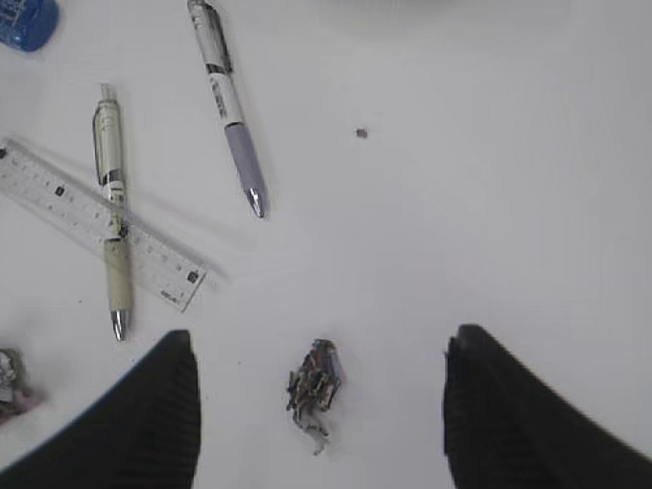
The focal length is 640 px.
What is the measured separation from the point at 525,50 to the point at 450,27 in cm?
4.2

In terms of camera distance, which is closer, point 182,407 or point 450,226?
point 182,407

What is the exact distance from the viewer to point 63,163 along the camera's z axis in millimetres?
376

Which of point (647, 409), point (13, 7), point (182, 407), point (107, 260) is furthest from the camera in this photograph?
point (13, 7)

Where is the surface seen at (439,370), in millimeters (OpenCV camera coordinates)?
(57, 63, 326)

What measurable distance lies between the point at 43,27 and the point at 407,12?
219 mm

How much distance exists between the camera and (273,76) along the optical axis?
36.5 cm

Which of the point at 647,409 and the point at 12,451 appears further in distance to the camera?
the point at 12,451

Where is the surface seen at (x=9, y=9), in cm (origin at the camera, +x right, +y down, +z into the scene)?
(-18.9, -14.1, 37.8)

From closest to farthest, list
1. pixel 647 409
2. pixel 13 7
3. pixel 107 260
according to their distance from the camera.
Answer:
pixel 647 409 → pixel 107 260 → pixel 13 7

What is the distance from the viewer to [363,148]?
35.0cm

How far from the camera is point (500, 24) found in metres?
0.349

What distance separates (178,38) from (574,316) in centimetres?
27.0

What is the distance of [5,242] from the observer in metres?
0.373

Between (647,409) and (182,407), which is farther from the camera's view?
(647,409)

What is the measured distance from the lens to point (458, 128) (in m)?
0.343

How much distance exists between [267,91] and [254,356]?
0.149 metres

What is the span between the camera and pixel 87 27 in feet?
1.272

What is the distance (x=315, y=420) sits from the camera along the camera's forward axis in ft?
1.056

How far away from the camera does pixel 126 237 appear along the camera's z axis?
0.350 m

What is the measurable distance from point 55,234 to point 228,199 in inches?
4.07

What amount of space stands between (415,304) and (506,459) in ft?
0.804

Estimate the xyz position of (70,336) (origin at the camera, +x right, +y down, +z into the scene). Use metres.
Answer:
(-0.141, 0.051, 0.358)
